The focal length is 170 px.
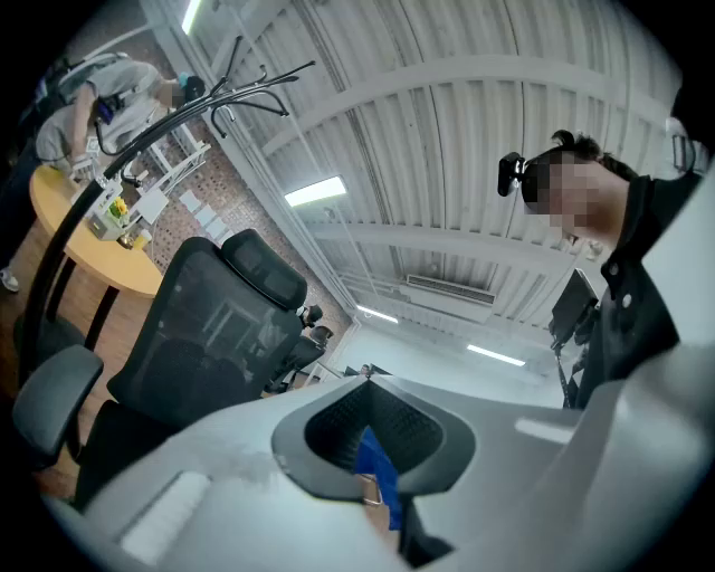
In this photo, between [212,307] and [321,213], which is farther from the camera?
[321,213]

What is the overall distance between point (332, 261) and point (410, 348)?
8.843 ft

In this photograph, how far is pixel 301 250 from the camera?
313.6 cm

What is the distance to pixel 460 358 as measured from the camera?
326.6 centimetres

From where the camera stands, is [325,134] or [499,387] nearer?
[325,134]

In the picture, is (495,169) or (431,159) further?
(431,159)

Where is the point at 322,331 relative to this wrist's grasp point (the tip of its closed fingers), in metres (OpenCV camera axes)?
(-0.370, 0.352, 1.426)

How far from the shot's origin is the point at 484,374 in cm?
293.0

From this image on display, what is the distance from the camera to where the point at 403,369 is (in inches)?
140.16

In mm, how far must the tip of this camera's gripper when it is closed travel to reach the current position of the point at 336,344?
4586

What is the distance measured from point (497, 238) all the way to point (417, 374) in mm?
3132

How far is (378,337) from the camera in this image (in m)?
4.092

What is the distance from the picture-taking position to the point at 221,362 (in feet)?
1.294

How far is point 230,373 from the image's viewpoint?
40.9 centimetres

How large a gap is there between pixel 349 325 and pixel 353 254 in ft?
8.174

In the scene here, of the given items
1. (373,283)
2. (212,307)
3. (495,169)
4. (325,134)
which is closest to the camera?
(212,307)

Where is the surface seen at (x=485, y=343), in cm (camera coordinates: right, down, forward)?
(256.4, 114.1, 292.0)

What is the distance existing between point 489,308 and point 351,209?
243.4 centimetres

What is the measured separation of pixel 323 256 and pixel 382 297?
146.7 centimetres

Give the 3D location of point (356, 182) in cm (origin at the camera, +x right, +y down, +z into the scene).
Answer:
(-5.0, -136.0, 195.8)

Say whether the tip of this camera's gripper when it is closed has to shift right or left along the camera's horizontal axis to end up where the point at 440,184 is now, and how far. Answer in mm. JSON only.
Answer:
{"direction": "right", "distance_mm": 812}

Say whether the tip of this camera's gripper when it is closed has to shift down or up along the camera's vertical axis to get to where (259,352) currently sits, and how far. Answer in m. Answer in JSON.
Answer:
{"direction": "down", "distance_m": 0.165}

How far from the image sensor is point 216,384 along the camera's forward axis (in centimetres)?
36.4

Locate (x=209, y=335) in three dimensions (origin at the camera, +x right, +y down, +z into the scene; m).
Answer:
(-0.432, 0.136, 0.376)

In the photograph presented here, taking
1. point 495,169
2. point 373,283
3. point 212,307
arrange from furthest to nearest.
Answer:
point 373,283, point 495,169, point 212,307

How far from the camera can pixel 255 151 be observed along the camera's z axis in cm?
176.1

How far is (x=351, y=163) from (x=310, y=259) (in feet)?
6.657
